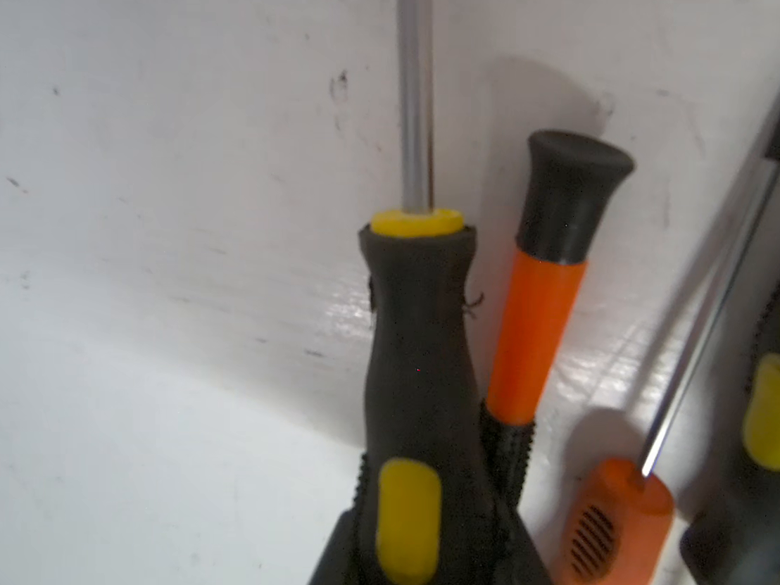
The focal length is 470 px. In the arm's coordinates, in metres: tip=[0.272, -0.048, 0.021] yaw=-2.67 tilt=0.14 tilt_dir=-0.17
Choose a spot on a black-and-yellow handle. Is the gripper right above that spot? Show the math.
Black-and-yellow handle: pixel (428, 501)
Spot straight below the gripper: (422, 527)
Offset right in the image ~ 0.003 m
Offset up in the image ~ 0.021 m
Image right, in the arm's axes = (cos(yaw), sin(yaw)) = (cos(-2.67), sin(-2.67)) = (-0.891, -0.454)
Image up, in the arm's axes = (-sin(yaw), cos(yaw)) = (0.454, -0.891)
Move = offset right * image right + offset up * image up = 0.003 * (-0.891, -0.454) + 0.021 * (0.454, -0.891) = (0.007, -0.020) m
Target = tip + move = (0.272, -0.048) + (0.007, -0.020) = (0.279, -0.068) m
Distance to move = sqrt(0.007**2 + (-0.020)**2) = 0.021 m
Lined up (within 0.02 m)? 0.021 >= 0.02, so no
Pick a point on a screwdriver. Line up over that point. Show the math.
Screwdriver: pixel (620, 519)
Spot straight below the gripper: (422, 527)
Offset right in the image ~ 0.037 m
Offset up in the image ~ 0.007 m
Image right, in the arm's axes = (cos(yaw), sin(yaw)) = (cos(-2.67), sin(-2.67)) = (-0.891, -0.454)
Image up, in the arm's axes = (-sin(yaw), cos(yaw)) = (0.454, -0.891)
Move = offset right * image right + offset up * image up = 0.037 * (-0.891, -0.454) + 0.007 * (0.454, -0.891) = (-0.030, -0.023) m
Target = tip + move = (0.272, -0.048) + (-0.030, -0.023) = (0.242, -0.071) m
Distance to move = sqrt((-0.030)**2 + (-0.023)**2) = 0.038 m
Lined up before the move (within 0.02 m)? 0.038 >= 0.02, so no
